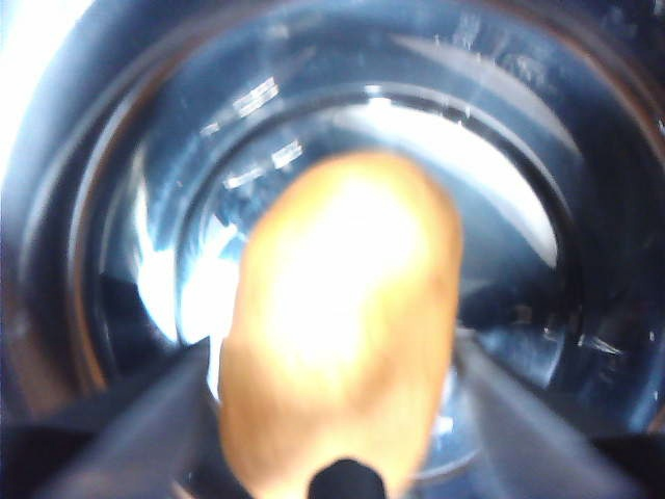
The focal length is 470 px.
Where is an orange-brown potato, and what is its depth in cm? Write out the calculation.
Pixel: (336, 352)
Edge pixels: (322, 468), (360, 152)
Span in the image = sqrt((360 - 322)^2 + (468 - 152)^2) = 318 px
True span ≈ 7.3 cm
Depth = focal length * true span / span in the image = 470 * 7.3 / 318 = 10.8 cm
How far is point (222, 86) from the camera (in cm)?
14.2
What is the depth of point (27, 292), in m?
0.13
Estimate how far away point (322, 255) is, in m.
0.10
